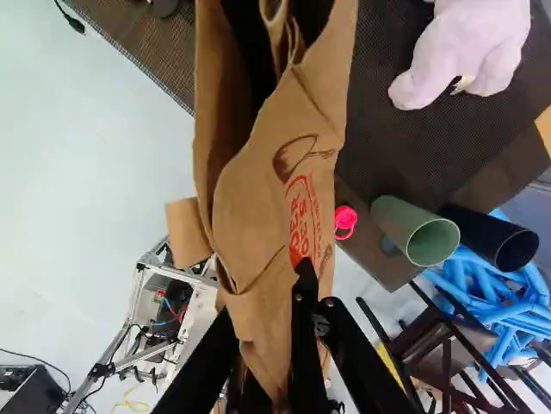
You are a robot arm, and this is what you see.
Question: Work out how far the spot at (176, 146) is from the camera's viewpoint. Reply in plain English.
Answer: 1.020 m or so.

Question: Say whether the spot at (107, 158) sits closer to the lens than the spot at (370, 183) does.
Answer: no

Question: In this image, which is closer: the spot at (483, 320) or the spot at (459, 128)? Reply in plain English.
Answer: The spot at (459, 128) is nearer.

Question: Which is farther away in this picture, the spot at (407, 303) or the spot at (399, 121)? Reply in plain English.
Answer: The spot at (407, 303), I'd say.

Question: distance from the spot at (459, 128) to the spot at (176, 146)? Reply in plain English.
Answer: approx 1.098 m

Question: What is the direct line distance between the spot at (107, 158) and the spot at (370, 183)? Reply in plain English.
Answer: Around 1.238 m.

